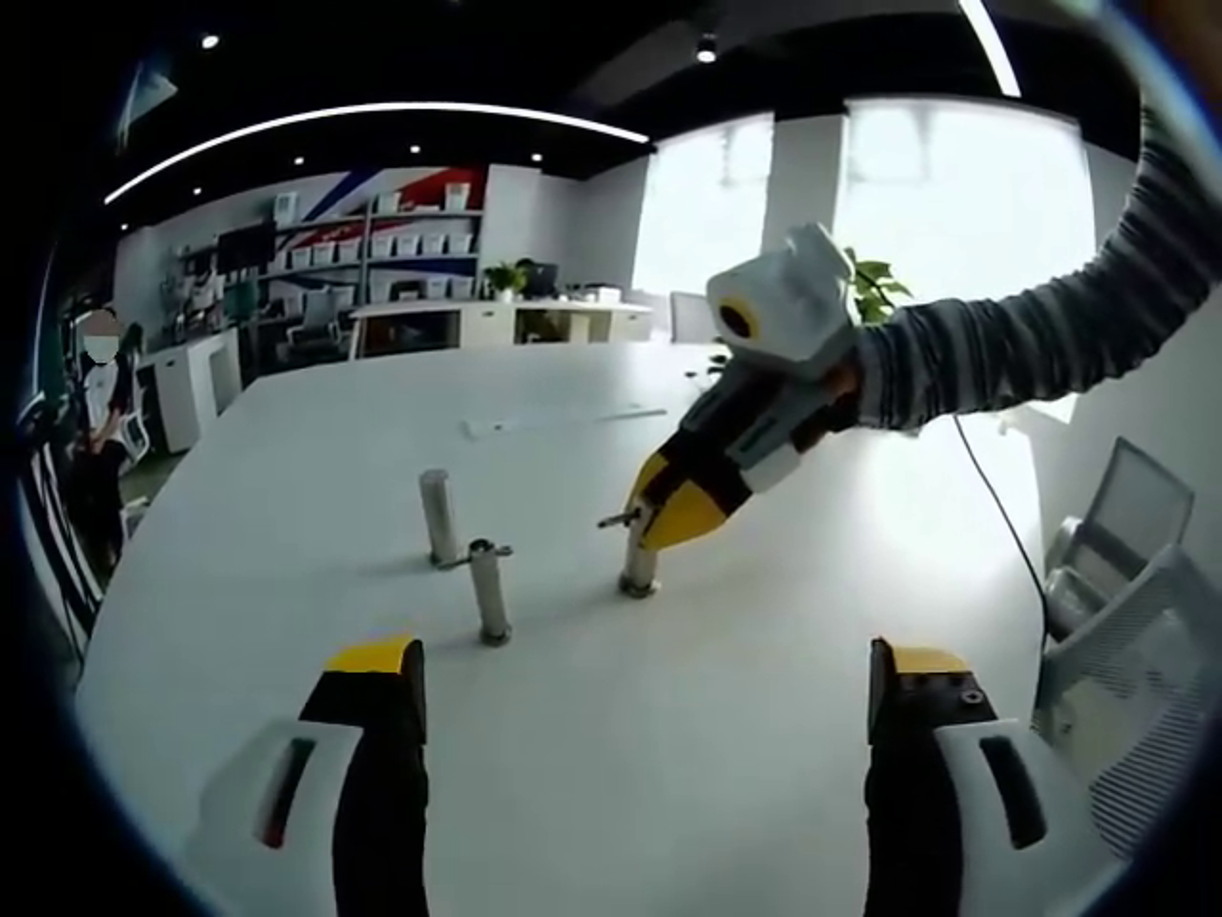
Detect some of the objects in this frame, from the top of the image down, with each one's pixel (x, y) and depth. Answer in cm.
white storage bin: [457, 195], 388.6 cm
white storage bin: [388, 203], 343.7 cm
white storage bin: [459, 243], 416.8 cm
white storage bin: [407, 245], 378.1 cm
white storage bin: [380, 245], 358.5 cm
green potted plant: [506, 279], 296.7 cm
white storage bin: [461, 287], 443.5 cm
white storage bin: [436, 287], 425.1 cm
white office chair: [692, 316], 170.9 cm
white cabinet: [482, 325], 261.3 cm

